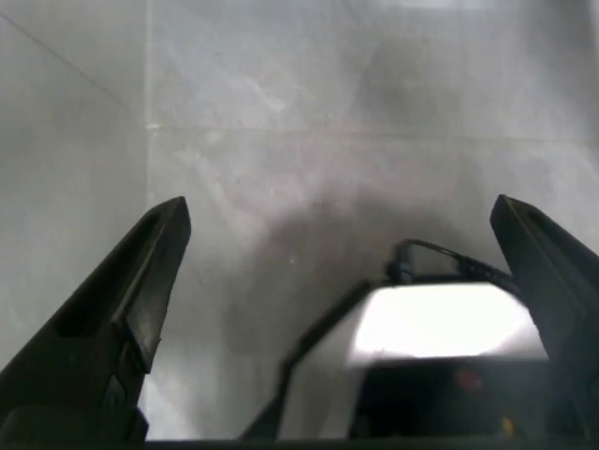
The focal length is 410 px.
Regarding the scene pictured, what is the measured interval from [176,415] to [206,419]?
0.177 ft

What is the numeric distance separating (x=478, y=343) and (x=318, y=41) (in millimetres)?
539

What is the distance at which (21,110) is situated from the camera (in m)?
0.377

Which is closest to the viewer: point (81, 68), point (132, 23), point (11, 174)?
point (11, 174)

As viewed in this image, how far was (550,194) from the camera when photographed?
0.733m

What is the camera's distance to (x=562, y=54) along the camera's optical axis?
715 millimetres

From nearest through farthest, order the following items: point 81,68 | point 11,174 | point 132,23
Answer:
1. point 11,174
2. point 81,68
3. point 132,23

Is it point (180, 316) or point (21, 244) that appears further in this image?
point (180, 316)

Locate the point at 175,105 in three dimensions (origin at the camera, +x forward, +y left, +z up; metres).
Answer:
(0.710, 0.213, 0.205)

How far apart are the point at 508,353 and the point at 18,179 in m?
0.562

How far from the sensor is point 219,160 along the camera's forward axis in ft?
2.347

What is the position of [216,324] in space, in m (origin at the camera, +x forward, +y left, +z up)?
(0.727, 0.147, -0.177)

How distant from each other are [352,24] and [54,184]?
0.530m

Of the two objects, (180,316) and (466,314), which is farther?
(180,316)

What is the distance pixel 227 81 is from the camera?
0.707 m

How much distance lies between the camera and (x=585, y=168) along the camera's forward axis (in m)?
0.733

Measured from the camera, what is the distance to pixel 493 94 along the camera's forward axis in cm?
71.5

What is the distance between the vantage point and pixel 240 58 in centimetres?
70.4

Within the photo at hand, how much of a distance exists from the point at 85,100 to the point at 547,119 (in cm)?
74.4

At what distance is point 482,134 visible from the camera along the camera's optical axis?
2.363ft

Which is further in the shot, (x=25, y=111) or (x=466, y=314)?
(x=466, y=314)

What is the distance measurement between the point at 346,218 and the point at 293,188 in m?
0.107

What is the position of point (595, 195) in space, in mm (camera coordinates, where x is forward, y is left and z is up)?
(738, -556, 55)
